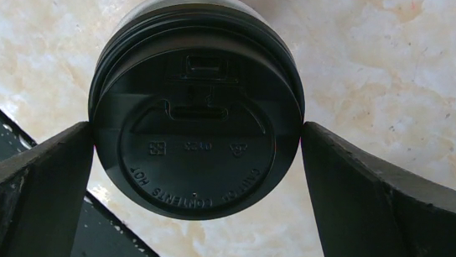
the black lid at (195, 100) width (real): 77 millimetres.
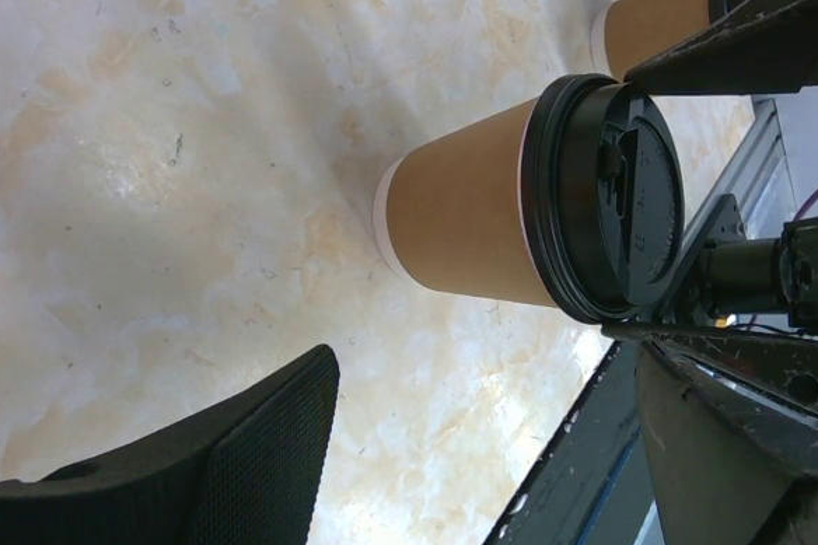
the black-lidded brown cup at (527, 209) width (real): 79 millimetres.
